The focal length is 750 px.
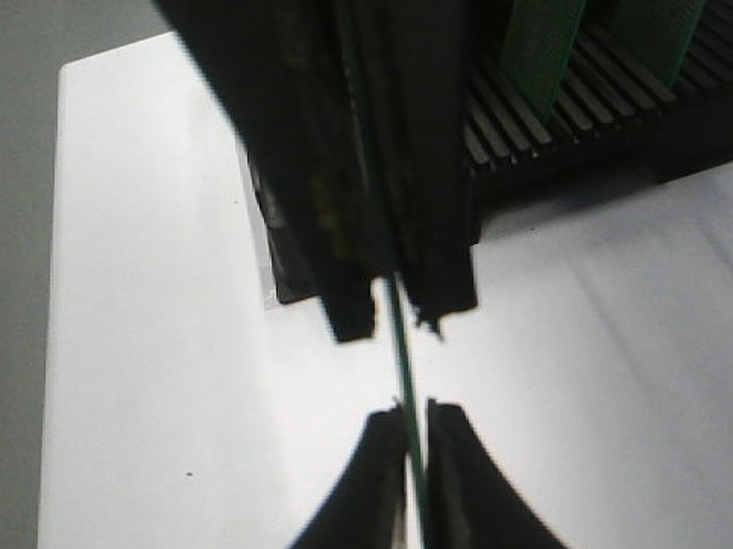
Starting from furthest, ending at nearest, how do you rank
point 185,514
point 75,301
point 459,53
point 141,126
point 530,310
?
point 141,126, point 75,301, point 530,310, point 185,514, point 459,53

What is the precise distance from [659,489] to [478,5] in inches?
10.52

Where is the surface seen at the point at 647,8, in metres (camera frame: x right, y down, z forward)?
(0.125, -0.118, 0.326)

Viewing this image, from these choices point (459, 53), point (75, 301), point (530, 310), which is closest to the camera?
point (459, 53)

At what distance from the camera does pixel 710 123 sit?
0.32 meters

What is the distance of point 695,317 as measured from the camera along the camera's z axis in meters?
0.29

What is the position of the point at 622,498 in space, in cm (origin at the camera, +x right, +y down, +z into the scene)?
(8.6, 7.5, 25.0)

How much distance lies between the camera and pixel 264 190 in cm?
34.7

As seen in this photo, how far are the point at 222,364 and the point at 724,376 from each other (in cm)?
19.7

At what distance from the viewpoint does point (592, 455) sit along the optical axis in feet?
0.86

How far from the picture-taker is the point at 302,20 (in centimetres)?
7.5

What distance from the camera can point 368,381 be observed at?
0.30 meters

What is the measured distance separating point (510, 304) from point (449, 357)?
0.04m

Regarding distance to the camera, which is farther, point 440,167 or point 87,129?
point 87,129

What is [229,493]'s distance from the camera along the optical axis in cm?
27.9

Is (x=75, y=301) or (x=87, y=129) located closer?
(x=75, y=301)

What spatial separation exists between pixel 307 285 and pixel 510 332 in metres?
0.09

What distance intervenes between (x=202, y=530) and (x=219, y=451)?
0.099 ft

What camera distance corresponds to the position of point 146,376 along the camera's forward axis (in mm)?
321

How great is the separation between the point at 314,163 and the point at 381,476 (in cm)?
3.8

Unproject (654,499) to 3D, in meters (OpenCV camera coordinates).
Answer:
(0.096, 0.075, 0.248)

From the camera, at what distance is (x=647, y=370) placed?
0.28 metres

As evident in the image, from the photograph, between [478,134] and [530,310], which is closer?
[530,310]
